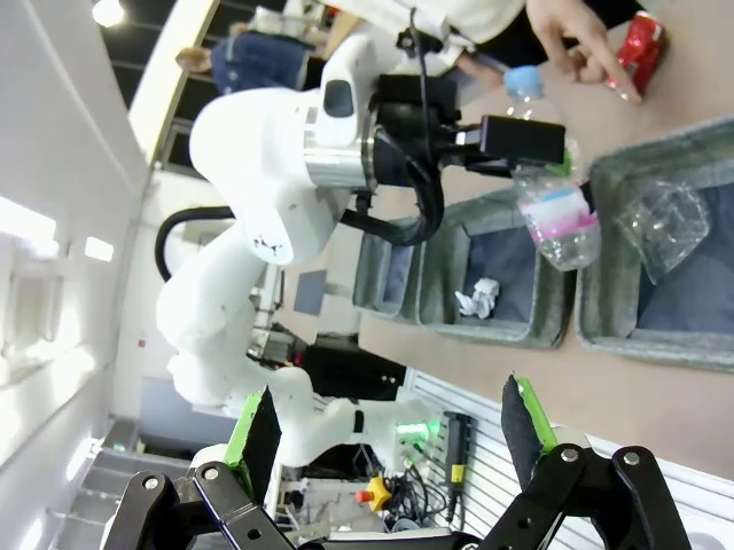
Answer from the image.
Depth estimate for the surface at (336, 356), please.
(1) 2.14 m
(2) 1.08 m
1
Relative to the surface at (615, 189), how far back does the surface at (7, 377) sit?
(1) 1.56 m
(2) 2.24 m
1
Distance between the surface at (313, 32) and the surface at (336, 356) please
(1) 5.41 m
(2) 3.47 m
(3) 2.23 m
3
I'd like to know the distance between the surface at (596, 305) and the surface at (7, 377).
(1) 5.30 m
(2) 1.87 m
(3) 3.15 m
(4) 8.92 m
3
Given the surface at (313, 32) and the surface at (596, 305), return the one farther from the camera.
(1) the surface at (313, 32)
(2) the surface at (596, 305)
1
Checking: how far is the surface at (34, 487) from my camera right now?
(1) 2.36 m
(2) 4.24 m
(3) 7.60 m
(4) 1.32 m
1
